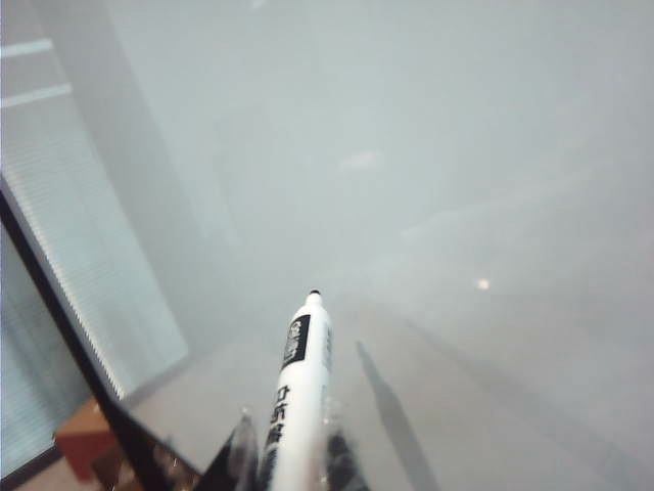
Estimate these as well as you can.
Compared with the spot at column 310, row 364, is the spot at column 2, row 185 closer to the camera?
Answer:
nope
How far apart, point to point, are the spot at column 2, row 185 and the spot at column 314, row 335, in m? Digits only.
Answer:
0.700
Range to the spot at column 314, row 335, in m? Digits only.
Answer:
0.142
I'd like the distance from the camera to the spot at column 313, row 364. [m] Digits only.
Answer:
0.129
Report the point-to-point distance between the spot at column 313, row 364 and the spot at column 310, row 364. [m] Digits only.
Answer:
0.001
